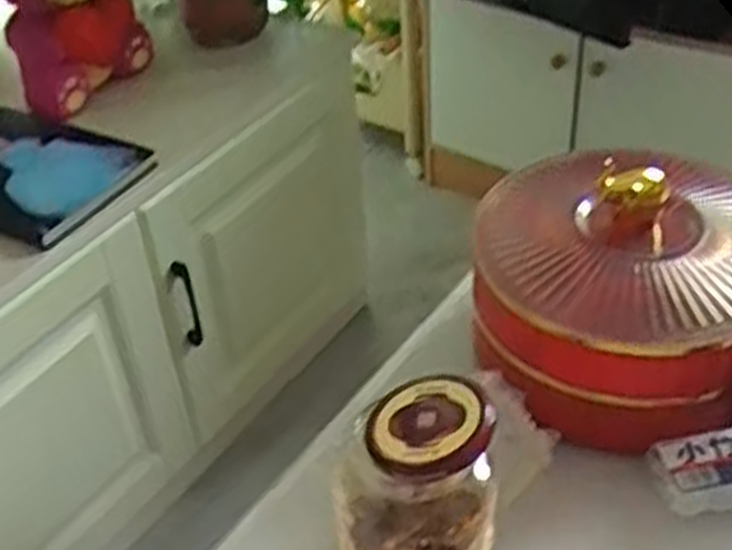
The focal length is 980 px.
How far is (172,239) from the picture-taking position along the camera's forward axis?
1.112m

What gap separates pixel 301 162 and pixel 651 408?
2.077 ft

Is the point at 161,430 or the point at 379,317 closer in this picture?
the point at 161,430

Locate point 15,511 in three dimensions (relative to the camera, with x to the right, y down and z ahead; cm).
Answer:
(-38.2, 25.8, 107.2)

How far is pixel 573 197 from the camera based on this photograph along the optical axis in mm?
789

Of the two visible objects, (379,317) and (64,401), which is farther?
(379,317)

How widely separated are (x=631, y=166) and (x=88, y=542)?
816mm

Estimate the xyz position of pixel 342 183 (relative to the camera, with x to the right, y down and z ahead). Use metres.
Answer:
(-0.032, -0.125, 1.332)

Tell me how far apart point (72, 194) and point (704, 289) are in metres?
0.628

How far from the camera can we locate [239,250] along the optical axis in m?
1.225

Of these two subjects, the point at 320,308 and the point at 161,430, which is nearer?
the point at 161,430

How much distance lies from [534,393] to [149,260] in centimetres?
51.8

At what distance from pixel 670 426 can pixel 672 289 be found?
0.112 meters

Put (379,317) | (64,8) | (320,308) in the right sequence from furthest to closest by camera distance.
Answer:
(379,317) → (320,308) → (64,8)

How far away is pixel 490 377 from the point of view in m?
0.757

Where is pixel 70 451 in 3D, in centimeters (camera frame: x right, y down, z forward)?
(-33.2, 19.8, 110.4)

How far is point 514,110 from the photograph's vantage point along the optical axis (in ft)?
5.701

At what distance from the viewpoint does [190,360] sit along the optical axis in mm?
1229

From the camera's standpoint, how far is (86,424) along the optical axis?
1.105 m

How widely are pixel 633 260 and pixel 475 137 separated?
3.502 ft

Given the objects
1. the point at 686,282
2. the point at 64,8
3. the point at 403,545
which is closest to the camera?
the point at 403,545

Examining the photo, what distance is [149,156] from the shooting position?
103.7 cm

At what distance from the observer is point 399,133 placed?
1.792m
